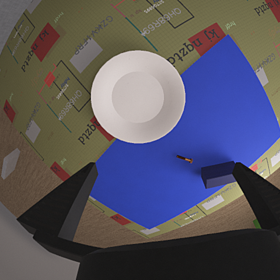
To center the block at (217, 174) on the gripper's axis, what sideways and vertical motion is required? Answer: Right by 16.7 cm and down by 18.3 cm
How far should the end effector advance along its axis to be level with the block at (217, 174)? Answer: Approximately 19.8 cm
